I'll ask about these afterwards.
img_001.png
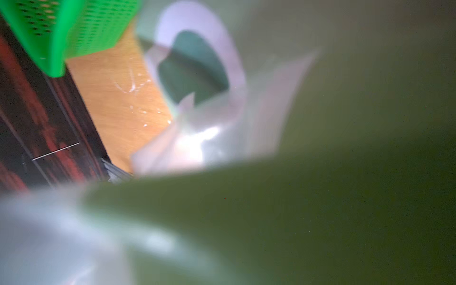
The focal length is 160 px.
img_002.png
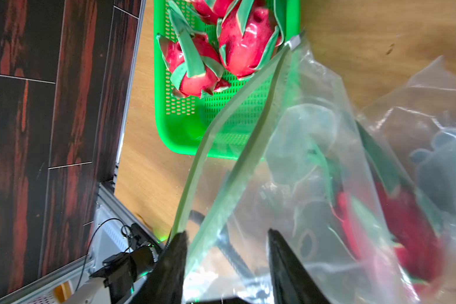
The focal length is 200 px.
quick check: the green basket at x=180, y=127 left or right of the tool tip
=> Left
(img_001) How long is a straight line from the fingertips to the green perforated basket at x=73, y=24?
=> 215 millimetres
